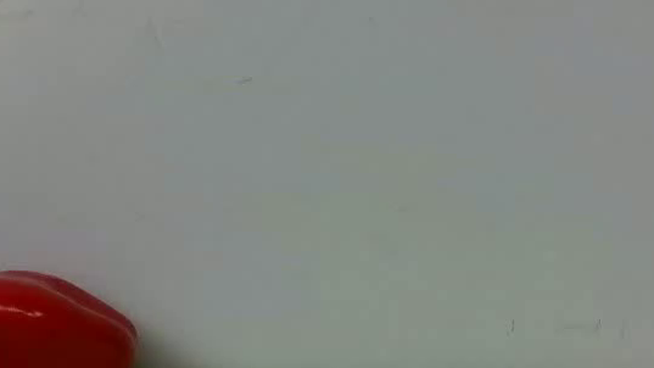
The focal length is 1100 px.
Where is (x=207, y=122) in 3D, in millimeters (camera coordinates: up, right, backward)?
(32, -62, -578)

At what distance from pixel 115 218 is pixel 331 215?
117 mm

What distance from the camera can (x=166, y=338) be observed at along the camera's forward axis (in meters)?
0.621

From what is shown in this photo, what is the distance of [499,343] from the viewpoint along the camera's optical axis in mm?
623

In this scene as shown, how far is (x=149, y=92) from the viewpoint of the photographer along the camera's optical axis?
572 millimetres

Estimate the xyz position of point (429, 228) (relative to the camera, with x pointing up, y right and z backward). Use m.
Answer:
(-0.024, 0.056, -0.599)

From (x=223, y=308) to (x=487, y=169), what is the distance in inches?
6.51

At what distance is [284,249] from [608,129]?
18.4cm

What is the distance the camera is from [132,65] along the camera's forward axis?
22.34 inches

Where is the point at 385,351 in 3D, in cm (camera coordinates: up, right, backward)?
(-9.6, 3.3, -62.5)

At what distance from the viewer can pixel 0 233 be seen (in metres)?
0.599

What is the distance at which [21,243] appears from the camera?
1.970ft

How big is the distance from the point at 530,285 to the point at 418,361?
0.078 metres

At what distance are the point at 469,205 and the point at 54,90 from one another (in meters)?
0.225

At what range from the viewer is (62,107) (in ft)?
1.887

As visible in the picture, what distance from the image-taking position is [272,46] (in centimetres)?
56.4

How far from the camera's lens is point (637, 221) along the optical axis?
597mm

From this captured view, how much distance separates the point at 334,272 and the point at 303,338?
1.77 inches
